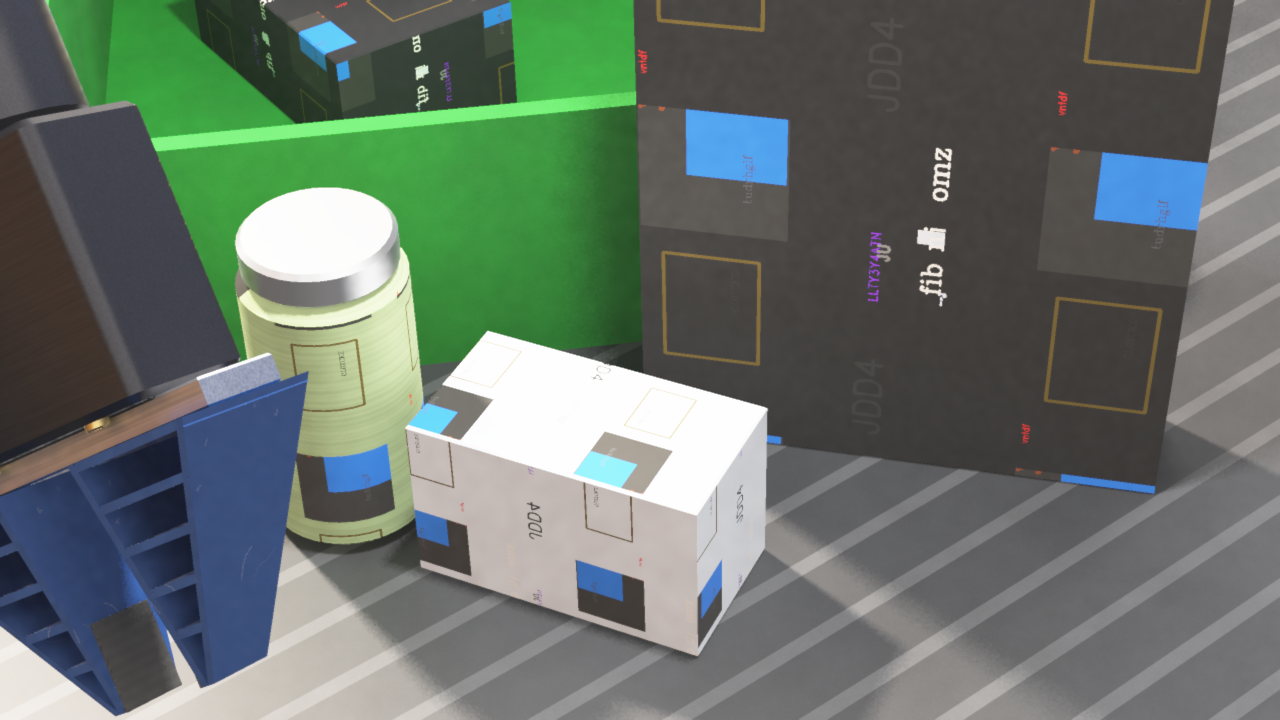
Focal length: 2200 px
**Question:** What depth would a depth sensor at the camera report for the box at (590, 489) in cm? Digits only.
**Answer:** 78.1

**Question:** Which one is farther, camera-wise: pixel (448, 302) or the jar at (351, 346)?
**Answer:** pixel (448, 302)

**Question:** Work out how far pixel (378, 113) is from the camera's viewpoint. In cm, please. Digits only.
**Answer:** 105.7

